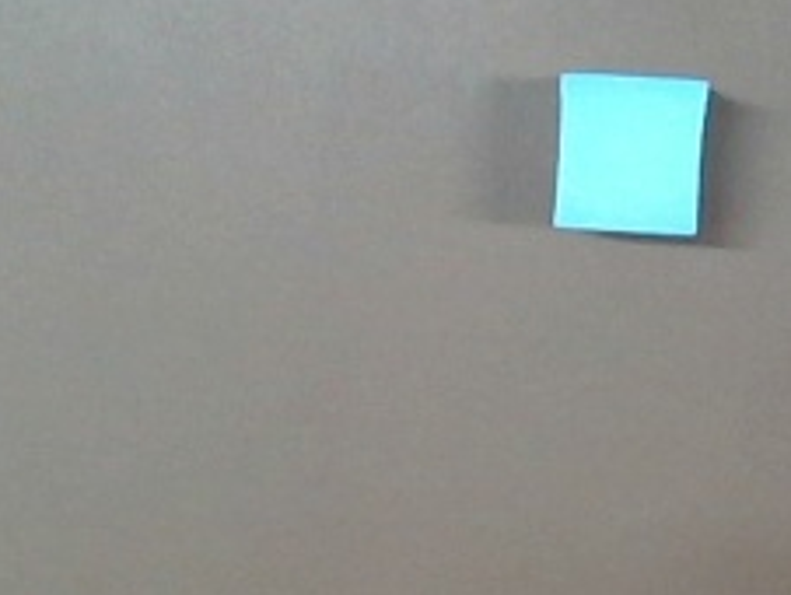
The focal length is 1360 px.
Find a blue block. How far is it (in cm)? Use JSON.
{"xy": [635, 131], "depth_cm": 54.5}
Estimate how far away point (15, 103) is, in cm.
61.0
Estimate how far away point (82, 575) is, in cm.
65.7
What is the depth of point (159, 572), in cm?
65.5
